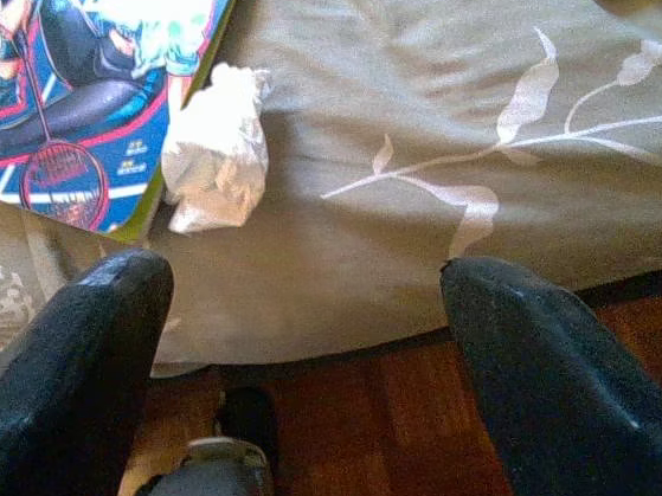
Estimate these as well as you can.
How wide should I open the fingers to get around the crumpled white tissue at 216,148 (centimeters)? Tell me briefly.
Answer: Maybe 4.1 cm.
If I'm looking through this camera, how far away is the crumpled white tissue at 216,148 (centimeters)? Tell me briefly.
Answer: It's about 17.7 cm away.
